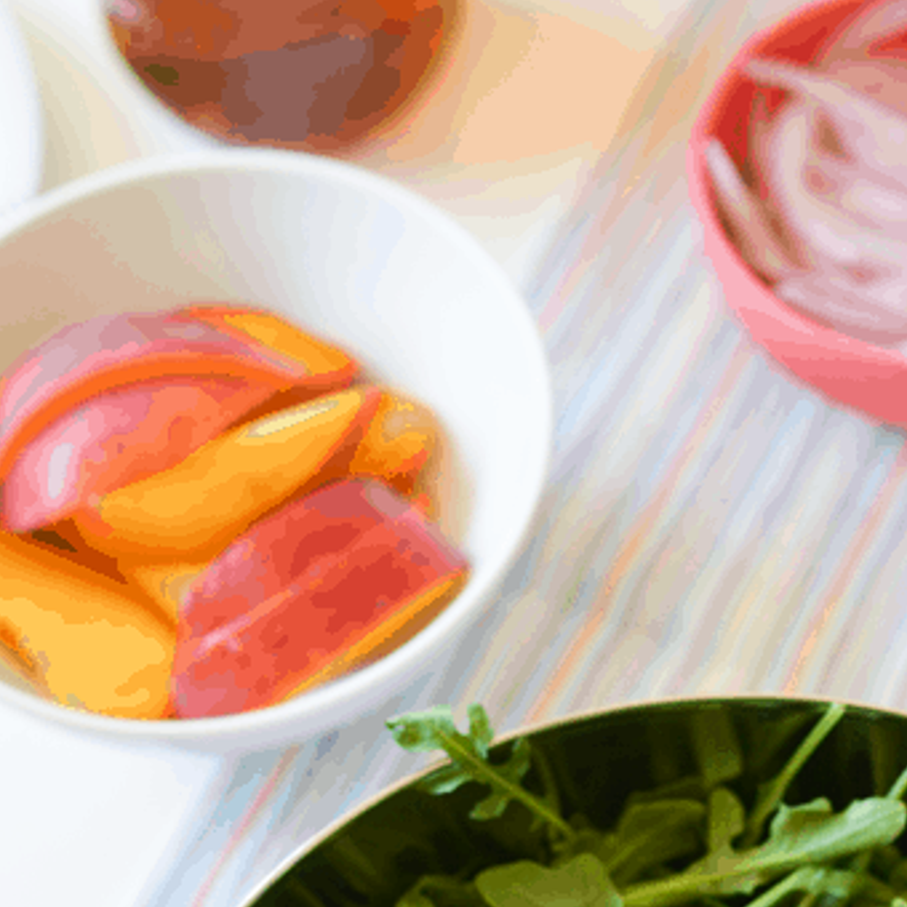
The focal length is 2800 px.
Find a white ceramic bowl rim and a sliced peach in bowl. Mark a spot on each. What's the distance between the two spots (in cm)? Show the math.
White ceramic bowl rim: at (318, 697), depth: about 54.2 cm
Sliced peach in bowl: at (129, 364), depth: about 57.3 cm
Gap across the image: about 8.1 cm
Depth gap = 57.3 - 54.2 = 3.1 cm
Total distance = sqrt(gap across the image^2 + depth gap^2) = sqrt(8.1^2 + 3.1^2) = 8.7 cm
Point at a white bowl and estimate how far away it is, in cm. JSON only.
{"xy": [260, 265], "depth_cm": 60.2}
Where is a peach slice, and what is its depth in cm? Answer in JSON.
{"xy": [260, 476], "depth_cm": 56.8}
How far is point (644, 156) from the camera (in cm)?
64.6
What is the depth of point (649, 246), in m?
0.64
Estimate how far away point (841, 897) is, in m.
0.51
